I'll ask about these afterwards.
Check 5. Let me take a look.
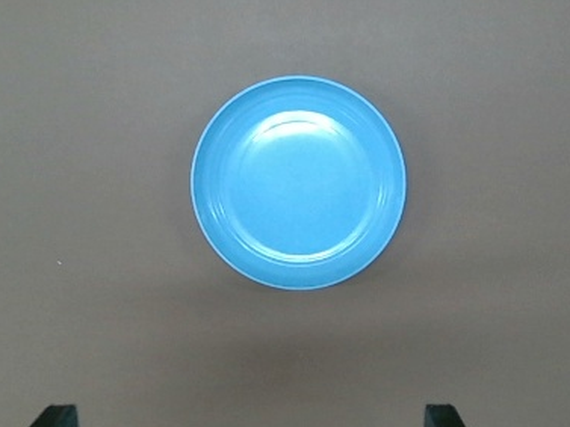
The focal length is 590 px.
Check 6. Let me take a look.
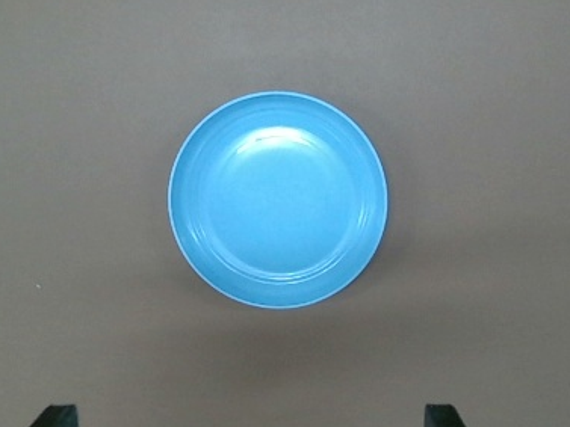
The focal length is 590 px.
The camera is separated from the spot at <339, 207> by 0.55 m.
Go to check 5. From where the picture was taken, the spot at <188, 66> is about 0.56 m away.
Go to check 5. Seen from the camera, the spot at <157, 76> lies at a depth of 0.56 m.
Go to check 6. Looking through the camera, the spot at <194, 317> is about 0.57 m away.
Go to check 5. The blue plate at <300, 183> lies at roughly 0.56 m from the camera.
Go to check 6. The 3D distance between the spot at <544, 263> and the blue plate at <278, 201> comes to 0.26 m.
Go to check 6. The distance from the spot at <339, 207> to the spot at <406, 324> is 0.13 m.
